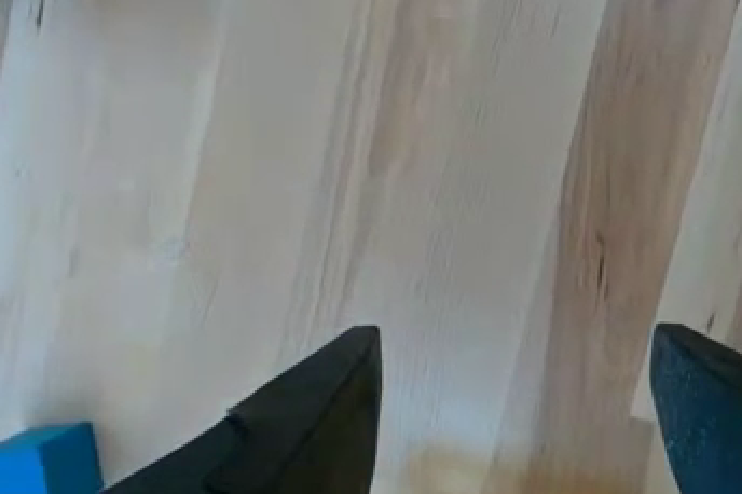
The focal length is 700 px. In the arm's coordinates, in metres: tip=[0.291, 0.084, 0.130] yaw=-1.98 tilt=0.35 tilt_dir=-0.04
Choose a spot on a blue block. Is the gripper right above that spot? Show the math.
Blue block: pixel (37, 469)
Going straight down, the gripper lands at: (545, 282)
Offset right in the picture ≈ -0.182 m
Offset up in the picture ≈ -0.066 m
Picture right, in the arm's axes = (cos(yaw), sin(yaw)) = (cos(-1.98), sin(-1.98)) = (-0.398, -0.917)
Picture up, in the arm's axes = (-sin(yaw), cos(yaw)) = (0.917, -0.398)
Move = offset right × picture right + offset up × picture up = -0.182 × (-0.398, -0.917) + (-0.066) × (0.917, -0.398) = (0.012, 0.193) m
Target = tip + move = (0.291, 0.084) + (0.012, 0.193) = (0.303, 0.277) m
Length of the move = √(0.012² + 0.193²) = 0.193 m
Lined up (within 0.02 m)? 0.193 ≥ 0.02, so no
